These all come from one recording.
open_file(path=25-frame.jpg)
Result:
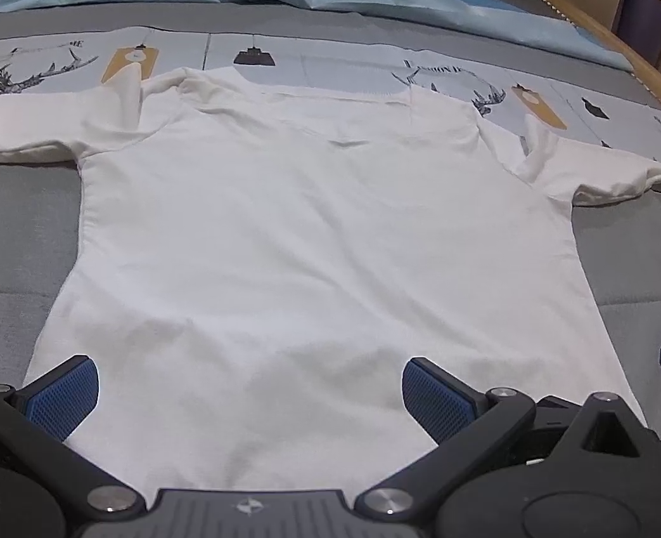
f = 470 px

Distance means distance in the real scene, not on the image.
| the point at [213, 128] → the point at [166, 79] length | 109 mm. |
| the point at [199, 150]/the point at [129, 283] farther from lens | The point at [199, 150]. |
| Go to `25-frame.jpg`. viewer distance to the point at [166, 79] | 507 mm. |
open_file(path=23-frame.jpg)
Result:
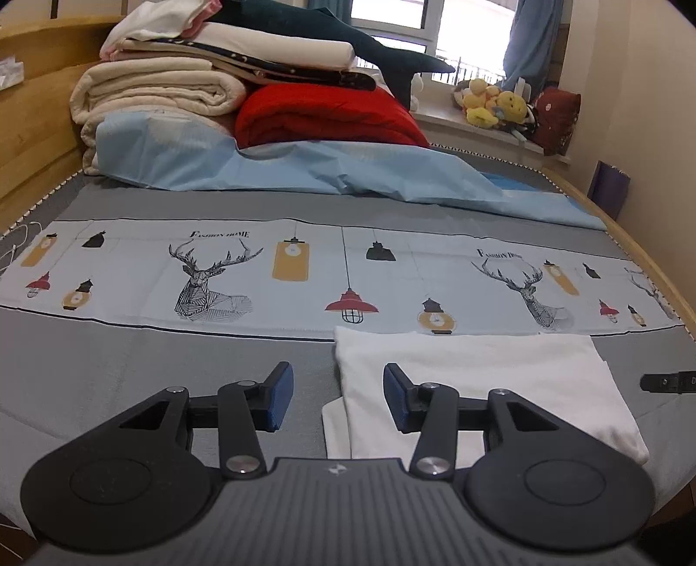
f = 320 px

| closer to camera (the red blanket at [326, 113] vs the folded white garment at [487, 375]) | The folded white garment. |
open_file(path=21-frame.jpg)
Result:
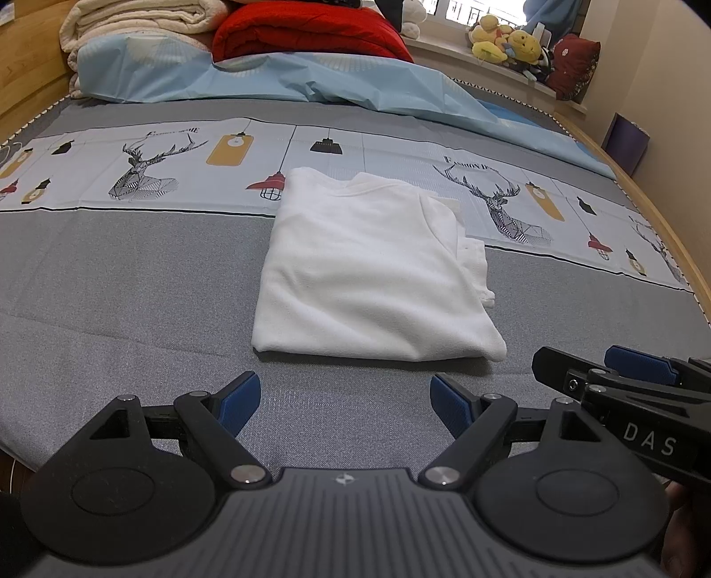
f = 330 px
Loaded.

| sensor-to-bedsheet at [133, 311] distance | 293 mm. |
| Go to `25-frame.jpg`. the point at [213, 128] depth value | 473 mm. |
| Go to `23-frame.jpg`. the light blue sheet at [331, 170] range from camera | 813 mm. |
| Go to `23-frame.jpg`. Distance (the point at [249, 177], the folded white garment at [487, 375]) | 729 mm. |
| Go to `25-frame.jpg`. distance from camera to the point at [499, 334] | 356 mm. |
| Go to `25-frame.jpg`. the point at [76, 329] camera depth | 266 mm. |
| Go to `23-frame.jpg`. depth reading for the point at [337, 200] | 789 mm. |
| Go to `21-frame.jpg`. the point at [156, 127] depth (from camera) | 559 mm. |
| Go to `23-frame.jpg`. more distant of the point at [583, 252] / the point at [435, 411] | The point at [583, 252]. |
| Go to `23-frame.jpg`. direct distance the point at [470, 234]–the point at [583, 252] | 423 mm. |
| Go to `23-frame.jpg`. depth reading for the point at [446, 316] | 513 mm. |
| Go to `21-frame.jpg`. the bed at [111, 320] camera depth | 280 mm. |
